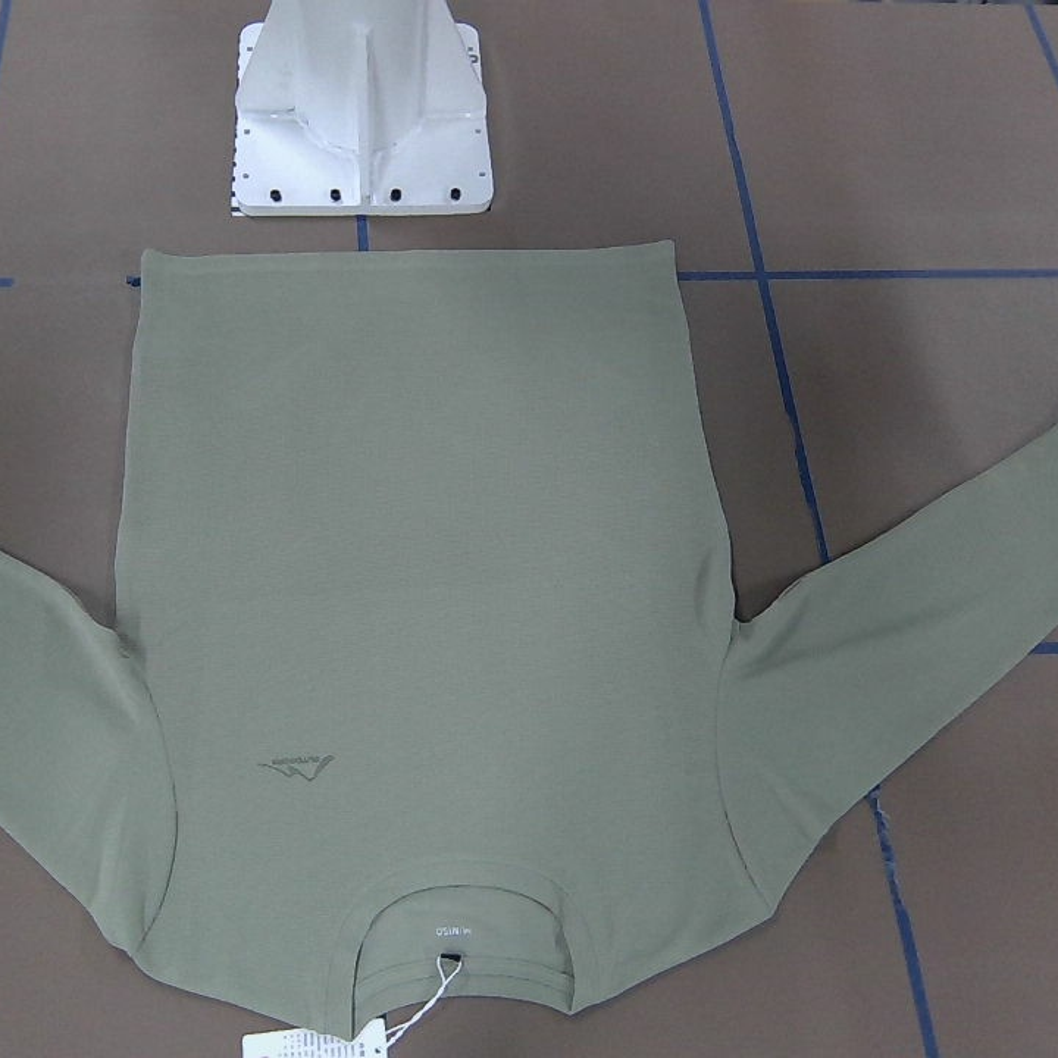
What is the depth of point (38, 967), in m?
0.730
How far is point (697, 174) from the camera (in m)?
1.076
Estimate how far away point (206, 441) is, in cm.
91.3
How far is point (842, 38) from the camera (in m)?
1.176
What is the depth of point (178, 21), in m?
1.131
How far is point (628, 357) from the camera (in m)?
0.970
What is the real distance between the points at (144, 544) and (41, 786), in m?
0.212
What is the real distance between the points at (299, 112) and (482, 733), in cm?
66.9
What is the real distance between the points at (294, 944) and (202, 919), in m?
0.071
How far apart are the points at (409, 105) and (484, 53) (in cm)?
16.0
